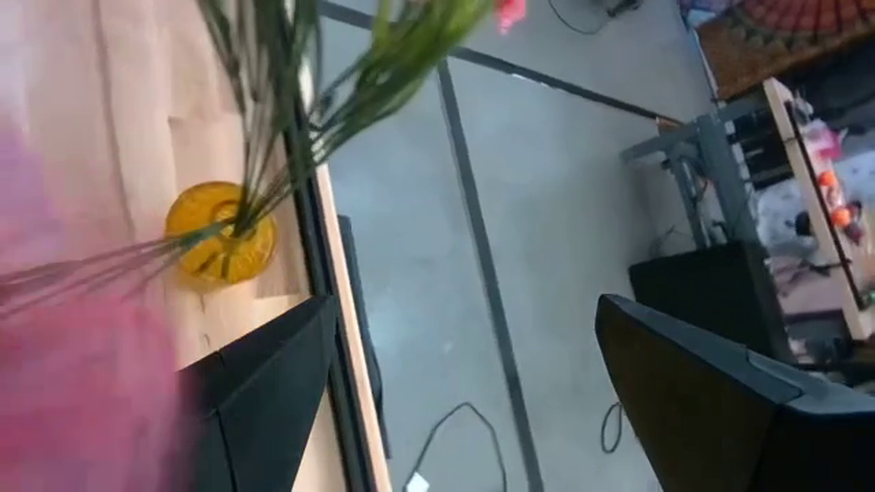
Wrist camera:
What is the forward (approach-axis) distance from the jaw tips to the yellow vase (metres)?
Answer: About 0.184 meters
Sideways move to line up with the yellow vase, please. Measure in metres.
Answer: Left 0.162 meters
